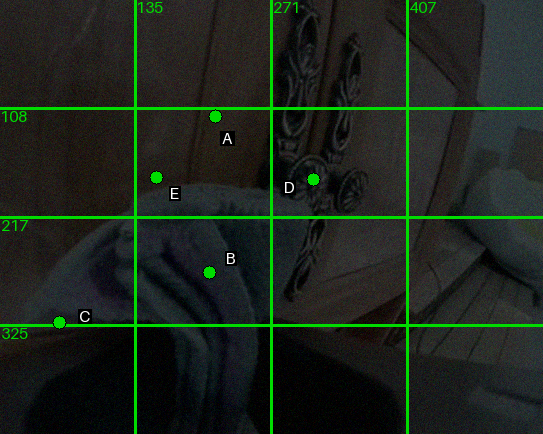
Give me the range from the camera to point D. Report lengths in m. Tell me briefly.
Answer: 0.101 meters.
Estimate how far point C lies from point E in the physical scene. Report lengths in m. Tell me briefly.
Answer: Estimated: 0.083 meters.
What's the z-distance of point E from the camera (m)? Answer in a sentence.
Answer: I'd estimate 0.090 meters.
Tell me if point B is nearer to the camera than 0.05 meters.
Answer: No
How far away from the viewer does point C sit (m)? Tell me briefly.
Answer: Roughly 0.095 meters.
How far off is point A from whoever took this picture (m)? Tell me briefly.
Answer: Roughly 0.092 meters from the viewpoint.
